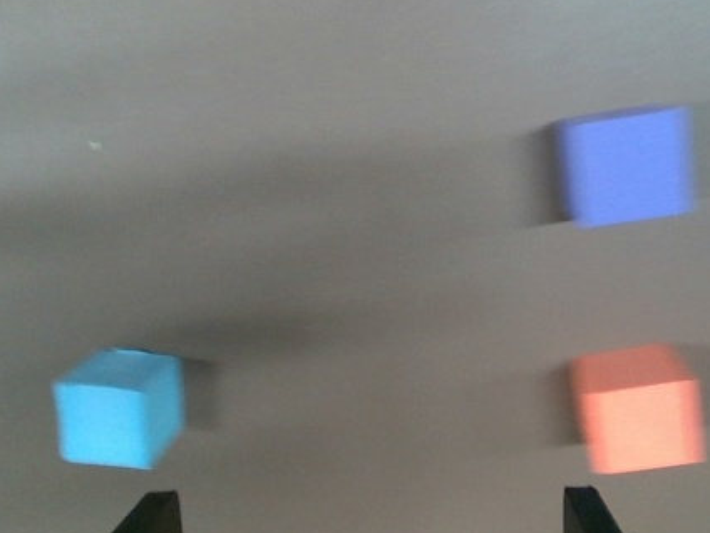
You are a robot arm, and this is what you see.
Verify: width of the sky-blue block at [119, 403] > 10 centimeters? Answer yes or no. no
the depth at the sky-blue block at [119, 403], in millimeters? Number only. 439
